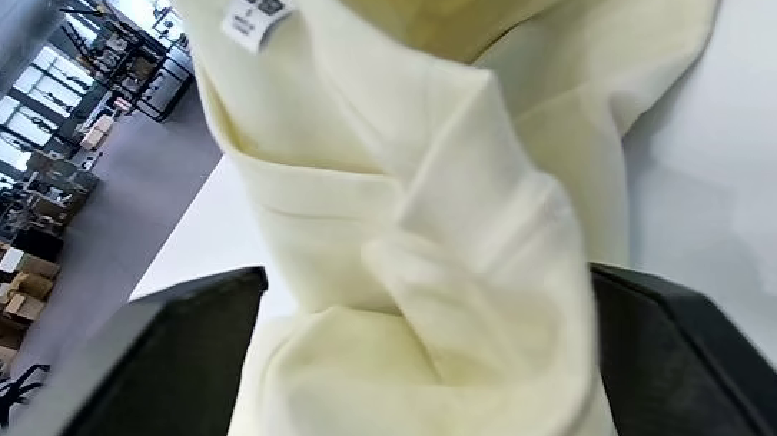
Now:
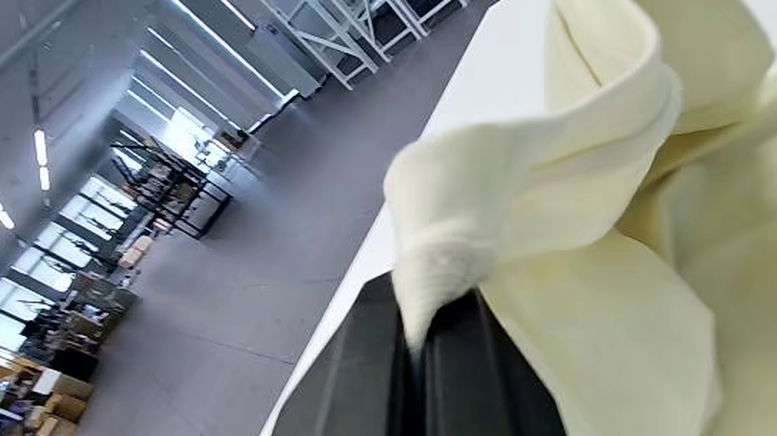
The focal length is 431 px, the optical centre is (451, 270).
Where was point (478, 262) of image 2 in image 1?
moved
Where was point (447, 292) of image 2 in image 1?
moved
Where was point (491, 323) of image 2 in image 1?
on the gripper
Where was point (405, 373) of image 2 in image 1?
on the gripper
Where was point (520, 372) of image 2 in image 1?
on the gripper
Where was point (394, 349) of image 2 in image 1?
on the gripper
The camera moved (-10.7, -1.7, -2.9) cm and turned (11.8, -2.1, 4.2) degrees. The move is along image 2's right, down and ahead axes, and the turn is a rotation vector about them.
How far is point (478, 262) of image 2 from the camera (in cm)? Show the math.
Match in image 1: it moved, so can't triangulate
Estimated depth ~ 7.1 cm
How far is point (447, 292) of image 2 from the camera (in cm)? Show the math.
Match in image 1: it moved, so can't triangulate
Estimated depth ~ 6.9 cm
